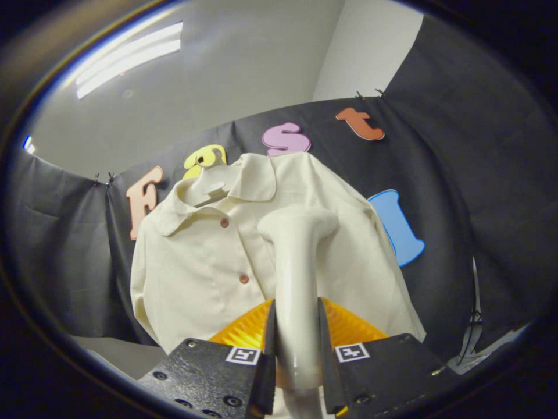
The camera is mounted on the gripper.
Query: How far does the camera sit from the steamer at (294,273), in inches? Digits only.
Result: 5.4
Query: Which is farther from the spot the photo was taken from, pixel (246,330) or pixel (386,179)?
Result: pixel (386,179)
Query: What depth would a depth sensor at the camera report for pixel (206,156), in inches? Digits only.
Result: 30.1
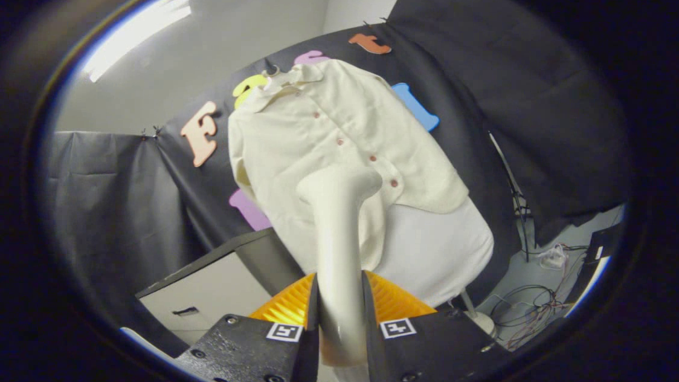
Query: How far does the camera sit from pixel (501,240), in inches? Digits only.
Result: 29.1
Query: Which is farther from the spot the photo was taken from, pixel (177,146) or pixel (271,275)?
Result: pixel (177,146)
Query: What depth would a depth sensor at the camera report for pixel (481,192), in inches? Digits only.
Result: 28.6
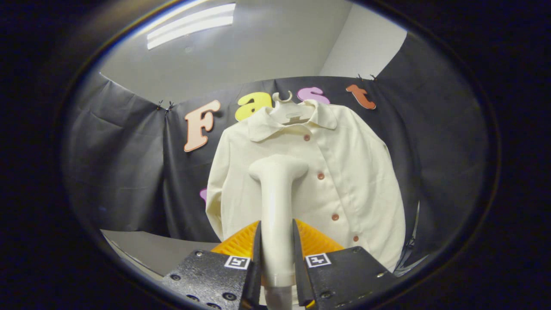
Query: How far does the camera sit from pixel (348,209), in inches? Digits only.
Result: 9.4
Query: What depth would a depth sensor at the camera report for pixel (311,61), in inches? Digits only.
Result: 68.7
